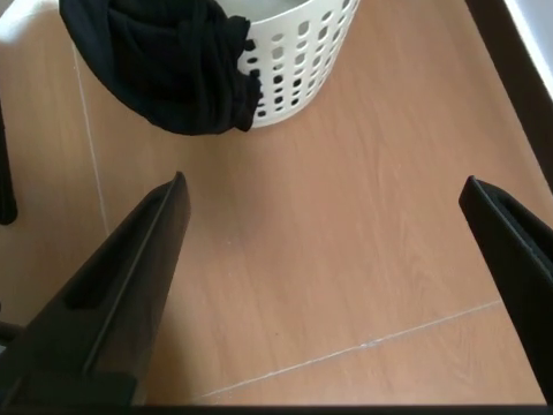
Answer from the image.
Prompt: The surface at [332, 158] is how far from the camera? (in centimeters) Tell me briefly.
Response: Approximately 71.7 centimeters.

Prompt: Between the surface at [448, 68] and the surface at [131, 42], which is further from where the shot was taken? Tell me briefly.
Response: The surface at [448, 68] is deeper.

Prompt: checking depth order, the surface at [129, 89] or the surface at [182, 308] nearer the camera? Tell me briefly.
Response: The surface at [129, 89] is closer to the camera.

